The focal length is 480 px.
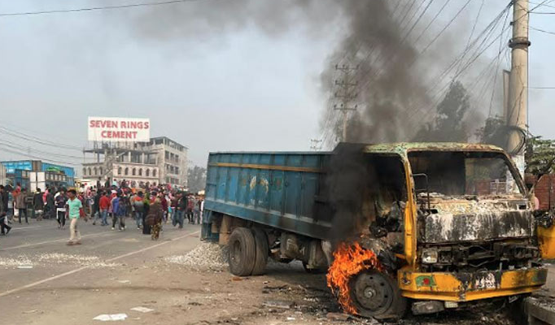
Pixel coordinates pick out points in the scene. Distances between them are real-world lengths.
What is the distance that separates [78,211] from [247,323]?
911 centimetres

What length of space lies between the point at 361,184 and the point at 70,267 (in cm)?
618

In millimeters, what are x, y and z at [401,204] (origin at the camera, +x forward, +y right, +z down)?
(5437, 1409, 476)

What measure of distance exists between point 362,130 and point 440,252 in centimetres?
337

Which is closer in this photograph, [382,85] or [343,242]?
[343,242]

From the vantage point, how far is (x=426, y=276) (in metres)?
5.08

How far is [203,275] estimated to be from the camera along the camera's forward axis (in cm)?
890

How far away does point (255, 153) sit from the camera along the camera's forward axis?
29.3ft

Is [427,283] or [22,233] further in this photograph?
[22,233]

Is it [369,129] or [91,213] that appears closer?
[369,129]

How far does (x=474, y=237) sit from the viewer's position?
5.21m

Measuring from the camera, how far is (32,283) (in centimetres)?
752

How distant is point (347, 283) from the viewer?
5829 mm

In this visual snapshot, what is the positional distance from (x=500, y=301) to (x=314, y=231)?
2.52 metres

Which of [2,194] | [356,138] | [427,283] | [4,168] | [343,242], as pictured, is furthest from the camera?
[4,168]

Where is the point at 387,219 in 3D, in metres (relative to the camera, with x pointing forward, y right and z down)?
(5.71, 1.31, 0.68)

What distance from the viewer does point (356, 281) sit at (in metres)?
5.76

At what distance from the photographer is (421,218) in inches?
202

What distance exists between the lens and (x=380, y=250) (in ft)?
17.9

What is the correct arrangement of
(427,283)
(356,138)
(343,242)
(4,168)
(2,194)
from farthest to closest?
1. (4,168)
2. (2,194)
3. (356,138)
4. (343,242)
5. (427,283)

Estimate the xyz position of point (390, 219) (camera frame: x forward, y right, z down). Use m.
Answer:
(5.64, 1.33, 0.68)

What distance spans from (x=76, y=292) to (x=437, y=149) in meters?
5.44

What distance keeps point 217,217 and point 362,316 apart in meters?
5.48
